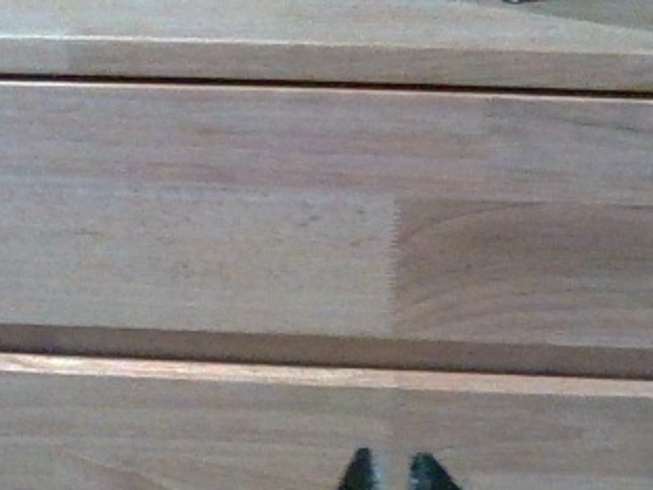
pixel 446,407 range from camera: 45 cm
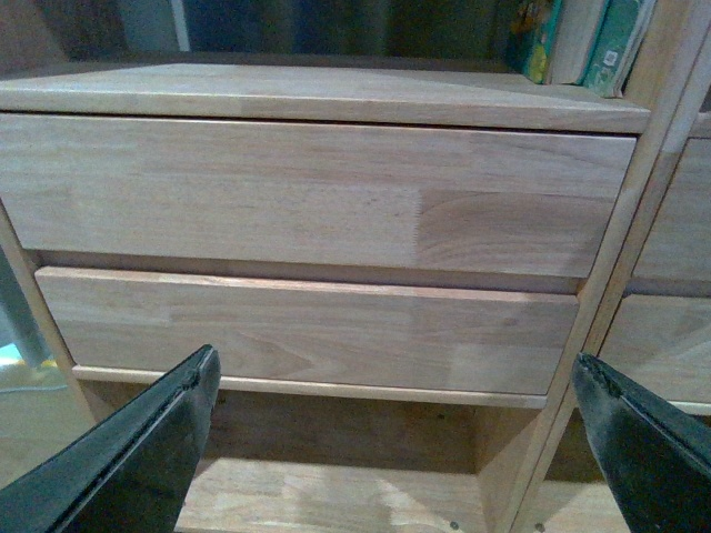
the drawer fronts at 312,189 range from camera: 39 cm
